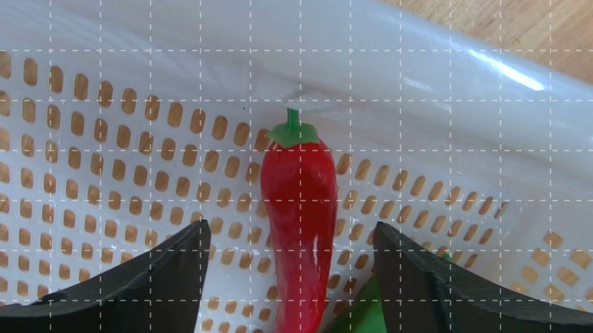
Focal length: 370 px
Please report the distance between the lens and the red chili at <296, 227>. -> 13.9 centimetres
